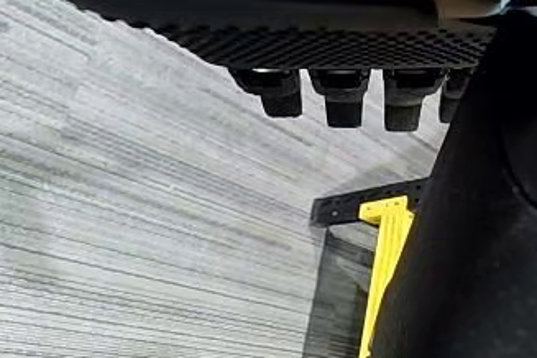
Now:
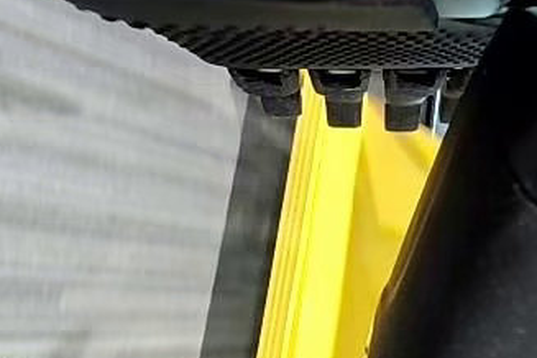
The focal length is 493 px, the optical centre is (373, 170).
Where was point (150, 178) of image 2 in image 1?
[244, 327]
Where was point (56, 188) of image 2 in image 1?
[160, 342]
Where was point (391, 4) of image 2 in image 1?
on the gripper
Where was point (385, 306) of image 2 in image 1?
on the gripper
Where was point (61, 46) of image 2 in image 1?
[176, 207]
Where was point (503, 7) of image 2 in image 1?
on the gripper
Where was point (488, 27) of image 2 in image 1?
on the gripper
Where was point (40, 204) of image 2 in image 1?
out of view
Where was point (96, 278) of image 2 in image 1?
out of view
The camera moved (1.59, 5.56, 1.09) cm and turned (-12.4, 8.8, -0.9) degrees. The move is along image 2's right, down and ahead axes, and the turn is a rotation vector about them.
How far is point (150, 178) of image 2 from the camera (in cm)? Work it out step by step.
Same point in image 1: (244, 327)
Lens distortion: small
Corrected for the turn = (244, 327) rotated by (12.4, -8.8, 0.9) degrees = (165, 218)
Disparity in y = 218 - 178 = 40 px
Pixels from centre = 218 - 170 = 48 px
Depth = (focal length * move down - pixels from centre * move ahead) / disparity = (493 * 5.56 - 48 * 1.09) / 40 = (2741.08 - 52.32) / 40 = 2688.76 / 40 = 67.2 cm
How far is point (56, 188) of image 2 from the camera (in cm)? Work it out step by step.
Same point in image 1: (160, 342)
Lens distortion: small
Corrected for the turn = (160, 342) rotated by (12.4, -8.8, 0.9) degrees = (75, 234)
Disparity in y = 234 - 188 = 46 px
Pixels from centre = 234 - 170 = 64 px
Depth = (focal length * move down - pixels from centre * move ahead) / disparity = (493 * 5.56 - 64 * 1.09) / 46 = (2741.08 - 69.76) / 46 = 2671.32 / 46 = 58.1 cm
